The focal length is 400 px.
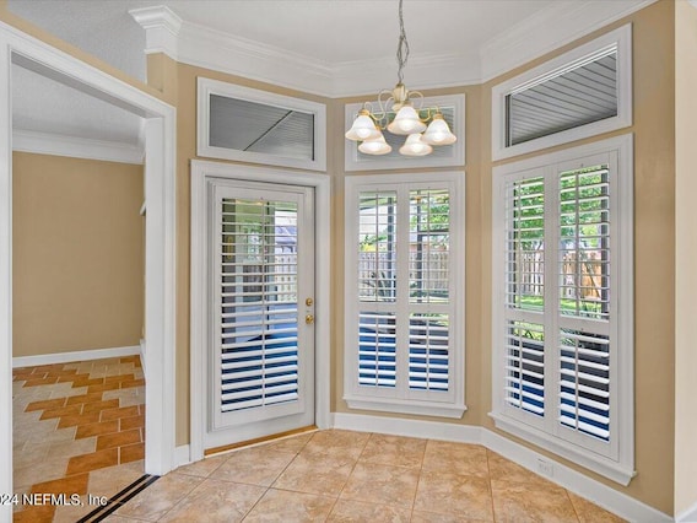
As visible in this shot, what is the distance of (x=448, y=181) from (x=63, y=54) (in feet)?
8.00

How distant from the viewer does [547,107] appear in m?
2.57

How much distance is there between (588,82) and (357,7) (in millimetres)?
1482

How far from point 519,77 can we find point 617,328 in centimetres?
177

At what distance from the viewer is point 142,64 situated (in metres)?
3.25

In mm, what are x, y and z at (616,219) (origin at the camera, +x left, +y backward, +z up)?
(-1486, -2137, 234)

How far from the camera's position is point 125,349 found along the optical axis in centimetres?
569

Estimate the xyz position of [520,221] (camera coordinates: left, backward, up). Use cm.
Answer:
(-118, -268, 27)

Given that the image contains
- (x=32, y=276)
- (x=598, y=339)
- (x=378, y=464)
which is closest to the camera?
(x=598, y=339)

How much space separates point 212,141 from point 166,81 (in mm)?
458

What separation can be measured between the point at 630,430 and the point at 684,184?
1.32 m

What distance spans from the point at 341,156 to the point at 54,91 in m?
2.93

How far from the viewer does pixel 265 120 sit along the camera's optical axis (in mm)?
3100

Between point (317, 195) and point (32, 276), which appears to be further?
point (32, 276)

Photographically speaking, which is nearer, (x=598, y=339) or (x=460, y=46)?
(x=598, y=339)

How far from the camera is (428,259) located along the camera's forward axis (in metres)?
3.08

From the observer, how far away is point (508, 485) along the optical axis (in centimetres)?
246

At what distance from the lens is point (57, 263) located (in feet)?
17.6

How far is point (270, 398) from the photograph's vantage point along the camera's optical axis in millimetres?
3106

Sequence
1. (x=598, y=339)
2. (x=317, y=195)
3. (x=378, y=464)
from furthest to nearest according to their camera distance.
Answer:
(x=317, y=195) > (x=378, y=464) > (x=598, y=339)

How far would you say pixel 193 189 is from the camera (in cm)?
281

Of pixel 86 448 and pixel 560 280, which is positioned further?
pixel 86 448

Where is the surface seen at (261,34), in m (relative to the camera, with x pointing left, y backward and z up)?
(0.60, -2.83, 1.60)
